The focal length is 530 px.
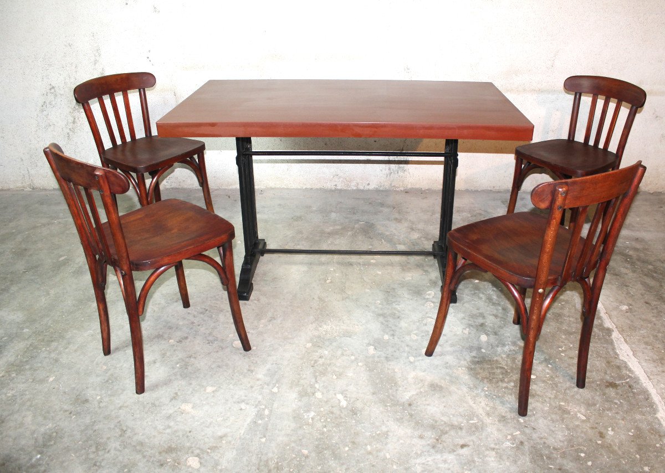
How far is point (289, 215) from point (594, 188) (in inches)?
87.4

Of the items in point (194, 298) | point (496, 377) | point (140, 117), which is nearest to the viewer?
point (496, 377)

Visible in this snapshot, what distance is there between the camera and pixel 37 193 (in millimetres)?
3918

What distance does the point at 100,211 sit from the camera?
3.63 metres

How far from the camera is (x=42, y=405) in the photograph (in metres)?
1.97

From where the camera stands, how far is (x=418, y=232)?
3.25m

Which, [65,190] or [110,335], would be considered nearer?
[65,190]

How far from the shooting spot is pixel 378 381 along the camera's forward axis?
208 cm

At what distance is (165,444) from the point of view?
1.81 m

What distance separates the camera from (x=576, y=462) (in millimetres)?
1735

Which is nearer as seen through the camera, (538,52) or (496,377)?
(496,377)

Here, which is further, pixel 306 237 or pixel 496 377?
pixel 306 237

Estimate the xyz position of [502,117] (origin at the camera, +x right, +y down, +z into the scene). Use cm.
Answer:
(70, -49, 219)

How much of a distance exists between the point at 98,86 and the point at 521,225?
230cm

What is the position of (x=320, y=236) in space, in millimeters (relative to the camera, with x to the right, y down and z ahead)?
(-72, -2, 3203)

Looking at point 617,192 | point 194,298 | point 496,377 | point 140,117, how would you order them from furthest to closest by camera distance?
point 140,117 → point 194,298 → point 496,377 → point 617,192

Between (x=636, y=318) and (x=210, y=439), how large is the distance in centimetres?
195

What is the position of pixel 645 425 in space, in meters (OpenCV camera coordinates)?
(1.10, 0.66, 1.87)

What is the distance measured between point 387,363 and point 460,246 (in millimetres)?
582

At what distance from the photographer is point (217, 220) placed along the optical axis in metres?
2.12

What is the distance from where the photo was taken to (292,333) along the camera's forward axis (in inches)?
92.7

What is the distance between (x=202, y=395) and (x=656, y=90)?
3.47 metres

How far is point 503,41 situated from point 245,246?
7.09ft
